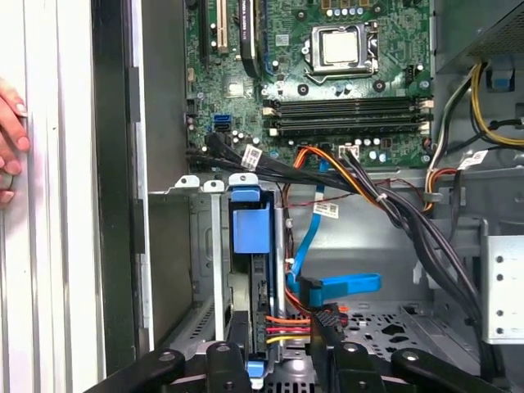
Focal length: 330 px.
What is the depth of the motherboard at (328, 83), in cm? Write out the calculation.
Physical size ~ 24.7 cm
Edge pixels: (187, 83), (431, 83)
Apparent size = 431 - 187 = 244 px
Distance from the camera = focal length * physical size / apparent size = 330 * 24.7 / 244 = 33.4 cm
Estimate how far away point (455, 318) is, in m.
0.290
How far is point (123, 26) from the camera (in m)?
0.183
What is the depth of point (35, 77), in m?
0.379
